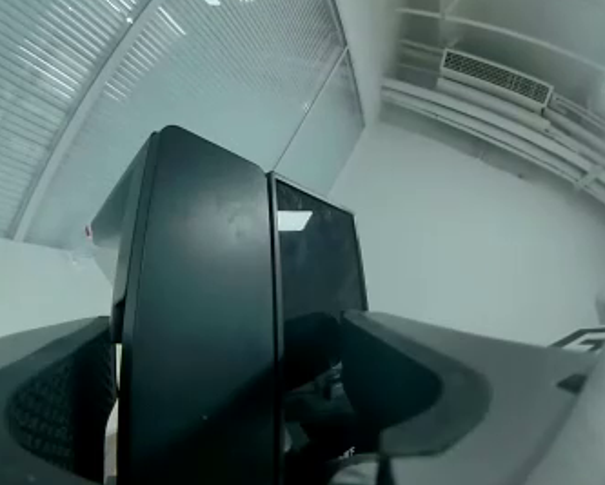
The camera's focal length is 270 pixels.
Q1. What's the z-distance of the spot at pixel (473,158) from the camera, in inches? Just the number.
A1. 98.2

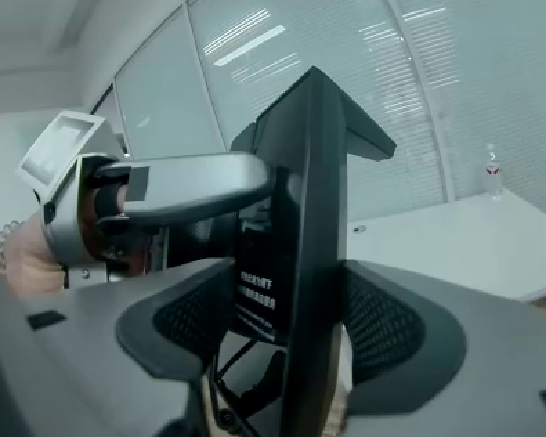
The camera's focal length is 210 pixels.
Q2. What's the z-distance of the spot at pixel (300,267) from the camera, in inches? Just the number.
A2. 4.2

